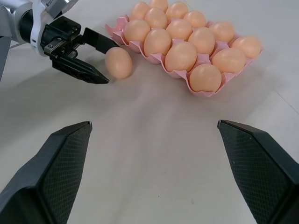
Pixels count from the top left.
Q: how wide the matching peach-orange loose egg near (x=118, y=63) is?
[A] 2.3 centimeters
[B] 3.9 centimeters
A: B
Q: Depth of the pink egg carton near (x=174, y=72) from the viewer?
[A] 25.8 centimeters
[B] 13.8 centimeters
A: A
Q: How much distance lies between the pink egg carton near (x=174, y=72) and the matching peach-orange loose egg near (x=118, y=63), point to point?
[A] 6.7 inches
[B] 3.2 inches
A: B
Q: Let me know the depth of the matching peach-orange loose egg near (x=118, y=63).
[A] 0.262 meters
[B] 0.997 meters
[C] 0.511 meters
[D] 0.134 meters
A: A
